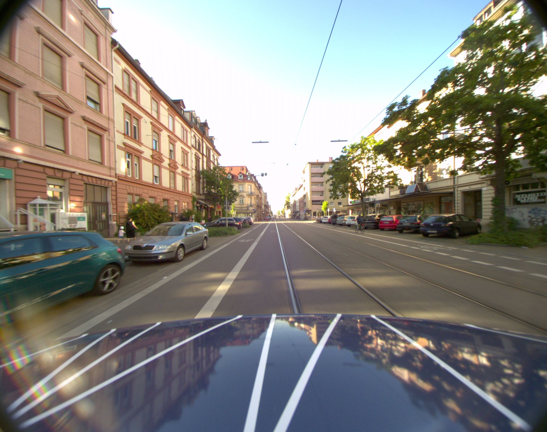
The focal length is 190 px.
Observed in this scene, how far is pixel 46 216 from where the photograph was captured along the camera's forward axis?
10291 millimetres

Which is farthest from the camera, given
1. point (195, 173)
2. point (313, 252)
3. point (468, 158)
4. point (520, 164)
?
point (195, 173)

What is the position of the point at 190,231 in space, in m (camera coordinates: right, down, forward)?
(-3.71, 0.60, 8.48)

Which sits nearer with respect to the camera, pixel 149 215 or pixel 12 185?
pixel 12 185

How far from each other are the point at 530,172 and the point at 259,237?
719 inches

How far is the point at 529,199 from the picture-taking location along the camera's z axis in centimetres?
1340

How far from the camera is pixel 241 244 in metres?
11.8

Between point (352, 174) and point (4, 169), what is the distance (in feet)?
87.7

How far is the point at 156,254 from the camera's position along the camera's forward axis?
21.1 feet

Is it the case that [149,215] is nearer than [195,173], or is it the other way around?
[149,215]

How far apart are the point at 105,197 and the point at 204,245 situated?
1096 centimetres

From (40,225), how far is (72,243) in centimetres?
1037

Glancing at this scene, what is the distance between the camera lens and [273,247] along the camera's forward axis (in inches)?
401

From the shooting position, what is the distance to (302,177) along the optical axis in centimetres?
7839

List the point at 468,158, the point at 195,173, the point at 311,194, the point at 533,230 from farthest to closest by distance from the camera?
the point at 311,194 → the point at 195,173 → the point at 468,158 → the point at 533,230

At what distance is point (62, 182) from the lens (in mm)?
11484

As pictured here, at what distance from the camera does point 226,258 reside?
8015 mm

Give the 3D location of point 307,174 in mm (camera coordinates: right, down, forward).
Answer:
(10613, -13729, 61289)

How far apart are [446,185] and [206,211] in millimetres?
33007

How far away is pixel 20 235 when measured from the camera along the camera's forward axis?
351 inches

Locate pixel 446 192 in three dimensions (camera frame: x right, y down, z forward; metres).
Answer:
(17.56, -2.66, 19.57)

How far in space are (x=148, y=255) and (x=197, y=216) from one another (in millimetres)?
22157

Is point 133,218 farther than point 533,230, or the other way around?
point 133,218
